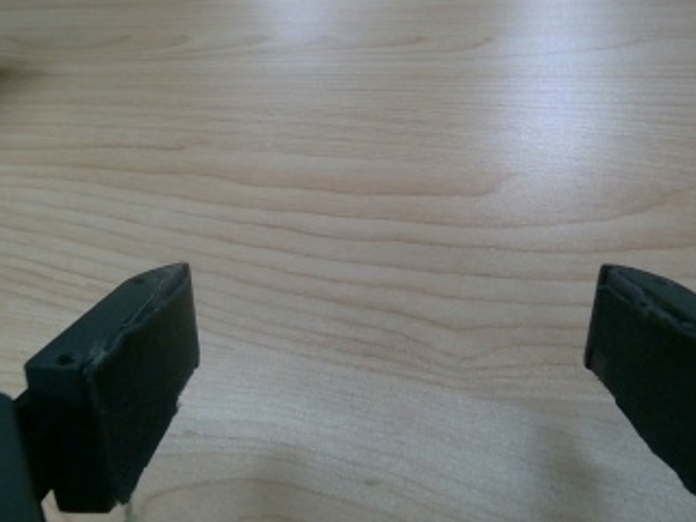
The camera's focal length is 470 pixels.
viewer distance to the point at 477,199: 0.16 metres
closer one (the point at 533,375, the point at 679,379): the point at 679,379
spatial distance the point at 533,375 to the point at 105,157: 0.19 metres
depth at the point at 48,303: 0.16 metres
